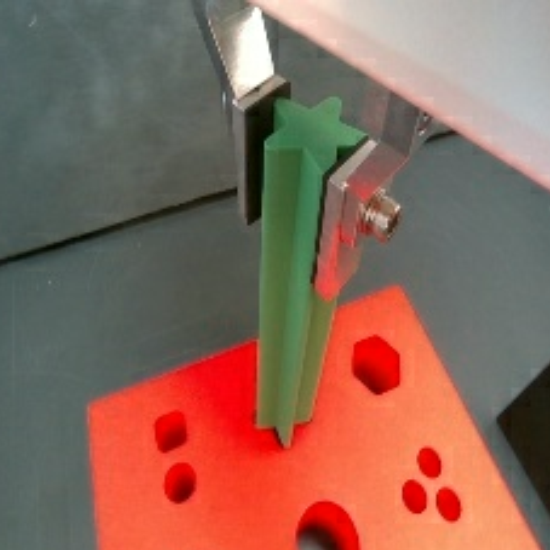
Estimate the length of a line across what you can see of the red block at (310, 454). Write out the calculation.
Physical span ≈ 24.1 cm
Edges: (93, 454), (488, 454)
Span in the image = 488 - 93 = 395 px
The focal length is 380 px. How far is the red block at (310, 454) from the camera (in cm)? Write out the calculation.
Distance = focal length × physical span / span in the image = 380 × 24.1 / 395 = 23.2 cm
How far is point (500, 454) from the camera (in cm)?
28.6
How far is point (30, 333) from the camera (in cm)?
31.6
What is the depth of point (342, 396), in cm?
24.9
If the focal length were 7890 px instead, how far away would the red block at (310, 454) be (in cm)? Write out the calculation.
Distance = focal length × physical span / span in the image = 7890 × 24.1 / 395 = 481.4 cm
